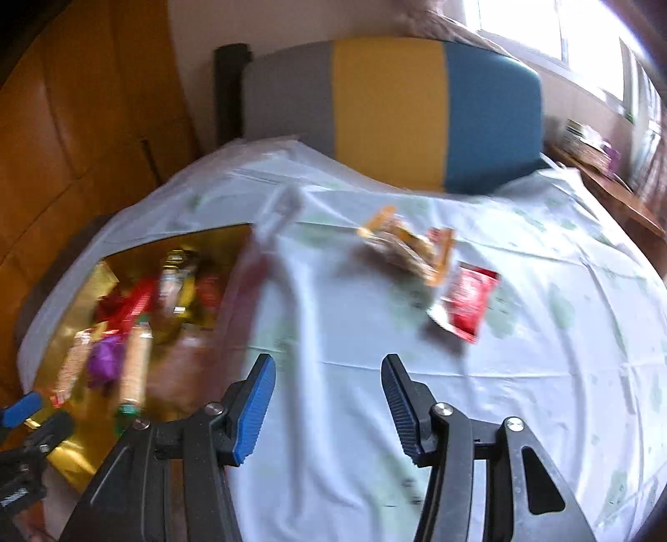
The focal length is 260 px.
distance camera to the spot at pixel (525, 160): 0.59 meters.
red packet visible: Yes.
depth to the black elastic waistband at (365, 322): Not visible.
